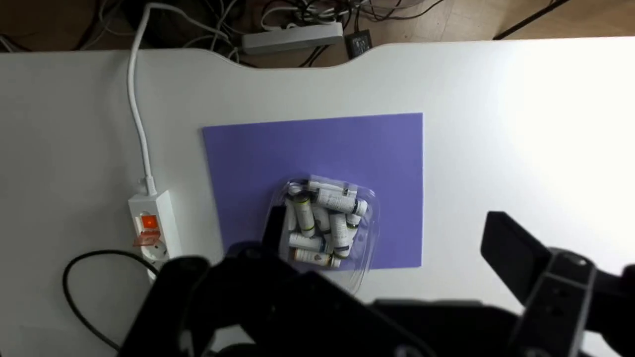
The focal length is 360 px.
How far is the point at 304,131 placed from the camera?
54.2 centimetres

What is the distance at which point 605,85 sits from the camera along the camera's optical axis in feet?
1.673

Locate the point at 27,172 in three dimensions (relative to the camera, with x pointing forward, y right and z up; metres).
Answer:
(0.580, -0.465, 0.012)

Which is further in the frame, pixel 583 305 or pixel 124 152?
pixel 124 152

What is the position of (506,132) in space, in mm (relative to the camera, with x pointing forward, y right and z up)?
(535, 275, 71)

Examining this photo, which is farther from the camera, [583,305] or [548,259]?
[548,259]

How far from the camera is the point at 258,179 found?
57.1cm

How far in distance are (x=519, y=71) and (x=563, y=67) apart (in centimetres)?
5.9

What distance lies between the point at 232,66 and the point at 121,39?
3.698 ft

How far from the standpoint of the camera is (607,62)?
1.643 feet

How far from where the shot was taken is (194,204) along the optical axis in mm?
591

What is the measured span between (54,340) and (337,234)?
0.597 metres

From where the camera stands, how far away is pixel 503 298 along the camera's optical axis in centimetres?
63.1

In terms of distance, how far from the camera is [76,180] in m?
0.581

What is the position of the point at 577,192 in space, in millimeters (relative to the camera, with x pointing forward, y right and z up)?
(563, 399, -19)

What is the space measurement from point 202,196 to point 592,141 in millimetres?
597

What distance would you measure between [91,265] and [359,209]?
48.1 cm

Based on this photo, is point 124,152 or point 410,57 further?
point 124,152

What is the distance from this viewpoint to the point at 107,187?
23.02 inches

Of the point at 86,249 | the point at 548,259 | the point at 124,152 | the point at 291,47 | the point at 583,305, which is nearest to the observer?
the point at 583,305

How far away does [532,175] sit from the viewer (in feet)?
1.824

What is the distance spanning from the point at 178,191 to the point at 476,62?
1.591 feet

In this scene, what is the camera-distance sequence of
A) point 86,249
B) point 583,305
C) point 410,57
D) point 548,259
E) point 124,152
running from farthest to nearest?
point 86,249, point 124,152, point 410,57, point 548,259, point 583,305
